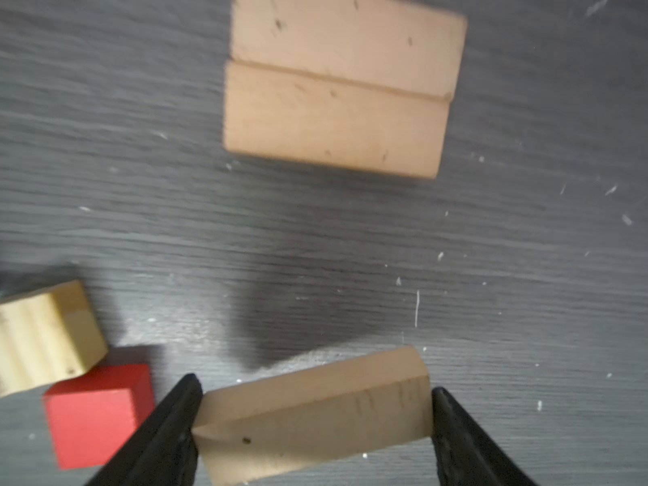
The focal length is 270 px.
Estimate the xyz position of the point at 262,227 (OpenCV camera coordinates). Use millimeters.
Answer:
(-24, -6, 105)

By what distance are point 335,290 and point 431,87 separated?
7.7cm

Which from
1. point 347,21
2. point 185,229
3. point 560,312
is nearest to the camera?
point 347,21

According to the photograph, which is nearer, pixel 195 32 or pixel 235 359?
pixel 195 32

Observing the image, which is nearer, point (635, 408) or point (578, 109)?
point (578, 109)

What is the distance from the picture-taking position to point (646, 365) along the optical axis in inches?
5.47

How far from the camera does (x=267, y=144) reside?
86 millimetres

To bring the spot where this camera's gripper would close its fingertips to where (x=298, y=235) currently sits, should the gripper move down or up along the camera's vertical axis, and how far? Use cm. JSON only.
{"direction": "up", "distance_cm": 5.3}

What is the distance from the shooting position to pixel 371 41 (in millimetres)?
82

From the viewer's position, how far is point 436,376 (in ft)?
0.42

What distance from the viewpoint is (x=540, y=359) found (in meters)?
0.13

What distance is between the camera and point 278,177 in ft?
0.33

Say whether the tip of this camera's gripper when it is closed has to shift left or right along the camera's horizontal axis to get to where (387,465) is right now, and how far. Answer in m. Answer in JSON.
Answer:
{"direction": "right", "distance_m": 0.031}

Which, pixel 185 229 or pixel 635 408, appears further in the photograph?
pixel 635 408

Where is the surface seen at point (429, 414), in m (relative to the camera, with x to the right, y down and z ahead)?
(0.032, 0.049, 0.081)

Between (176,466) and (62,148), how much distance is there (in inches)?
3.91

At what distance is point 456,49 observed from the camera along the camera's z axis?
0.09 m

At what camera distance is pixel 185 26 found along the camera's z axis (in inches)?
3.53

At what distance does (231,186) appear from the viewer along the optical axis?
0.10 metres

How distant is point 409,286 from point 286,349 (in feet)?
0.19

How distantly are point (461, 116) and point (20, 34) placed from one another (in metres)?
0.15

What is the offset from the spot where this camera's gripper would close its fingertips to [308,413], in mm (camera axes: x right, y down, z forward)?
(-6, -6, -18)

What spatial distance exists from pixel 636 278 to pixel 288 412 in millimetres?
171

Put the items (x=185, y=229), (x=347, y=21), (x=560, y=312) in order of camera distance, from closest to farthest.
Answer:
(x=347, y=21) < (x=185, y=229) < (x=560, y=312)

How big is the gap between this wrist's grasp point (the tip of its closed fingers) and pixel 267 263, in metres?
0.05

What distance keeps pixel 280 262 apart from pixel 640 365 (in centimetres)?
19.5

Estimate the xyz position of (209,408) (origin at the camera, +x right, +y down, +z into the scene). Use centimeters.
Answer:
(-3.2, 4.4, 7.8)
